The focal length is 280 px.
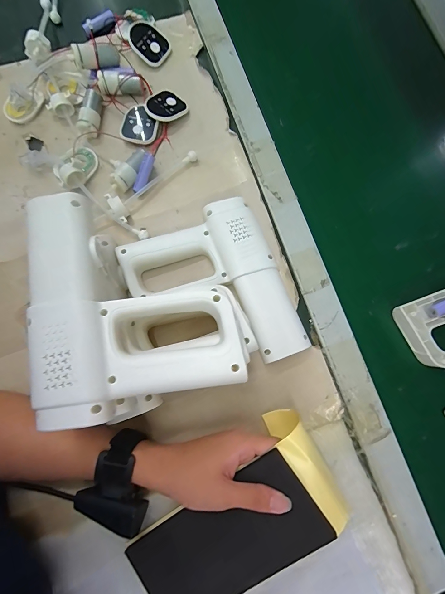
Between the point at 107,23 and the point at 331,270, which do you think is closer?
the point at 331,270

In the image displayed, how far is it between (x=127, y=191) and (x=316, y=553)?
0.487 metres

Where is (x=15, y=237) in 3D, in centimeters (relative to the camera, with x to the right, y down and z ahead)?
(-27.1, -7.8, 37.1)

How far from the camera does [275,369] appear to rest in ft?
1.147

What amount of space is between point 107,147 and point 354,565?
0.585 meters

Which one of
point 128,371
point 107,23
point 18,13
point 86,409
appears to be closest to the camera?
point 86,409

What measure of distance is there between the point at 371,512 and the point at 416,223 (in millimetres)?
355

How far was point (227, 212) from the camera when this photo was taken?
348 mm

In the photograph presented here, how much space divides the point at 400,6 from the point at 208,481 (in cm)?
79.9

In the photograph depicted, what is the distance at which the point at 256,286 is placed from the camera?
1.109ft

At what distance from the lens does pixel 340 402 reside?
33.2 centimetres

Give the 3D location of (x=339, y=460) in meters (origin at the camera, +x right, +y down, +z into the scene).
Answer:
(0.130, 0.183, 0.316)

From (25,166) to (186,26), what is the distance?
0.314 metres

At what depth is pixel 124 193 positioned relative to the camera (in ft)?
1.249

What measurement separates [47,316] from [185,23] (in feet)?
1.562

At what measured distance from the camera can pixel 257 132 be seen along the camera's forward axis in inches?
15.55

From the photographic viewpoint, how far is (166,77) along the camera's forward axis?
414 mm

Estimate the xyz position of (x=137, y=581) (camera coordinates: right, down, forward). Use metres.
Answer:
(-0.092, 0.307, 0.306)

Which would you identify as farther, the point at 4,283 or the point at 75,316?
the point at 4,283

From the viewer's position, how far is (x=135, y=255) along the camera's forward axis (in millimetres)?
347

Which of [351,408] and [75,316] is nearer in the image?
[75,316]

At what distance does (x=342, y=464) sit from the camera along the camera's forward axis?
1.035ft

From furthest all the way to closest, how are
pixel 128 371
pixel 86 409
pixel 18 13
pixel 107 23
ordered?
1. pixel 18 13
2. pixel 107 23
3. pixel 128 371
4. pixel 86 409
